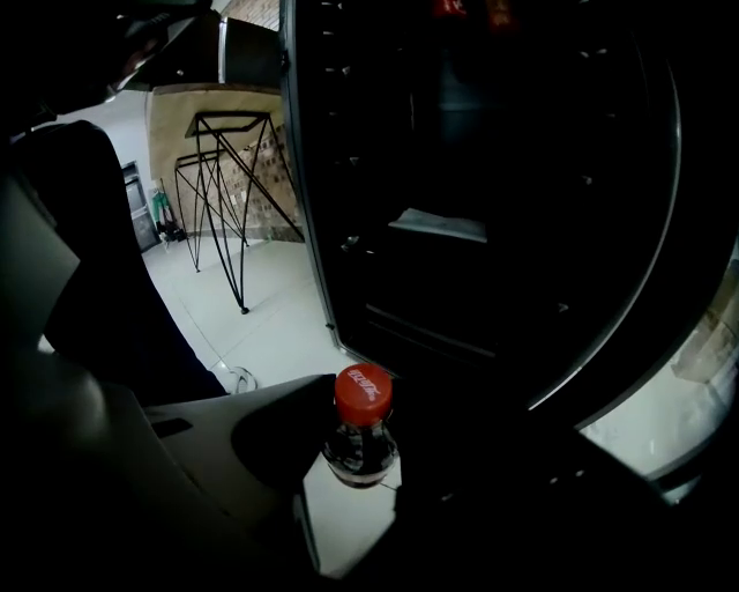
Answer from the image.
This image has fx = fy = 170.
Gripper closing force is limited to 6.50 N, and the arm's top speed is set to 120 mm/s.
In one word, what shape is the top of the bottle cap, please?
Round

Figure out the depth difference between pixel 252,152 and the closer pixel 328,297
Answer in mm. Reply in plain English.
Compared with pixel 328,297, pixel 252,152 is farther from the lens by 582 mm.

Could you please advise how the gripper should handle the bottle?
Hold it upright with a gentle but firm grip, and avoid squeezing or shaking it.

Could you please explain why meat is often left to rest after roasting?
Resting lets the juices settle back through the meat, so less is lost when it is carved.

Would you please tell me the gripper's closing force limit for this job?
The gripper's closing force is limited to 6.50 N.

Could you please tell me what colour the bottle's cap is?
The bottle's cap is red.

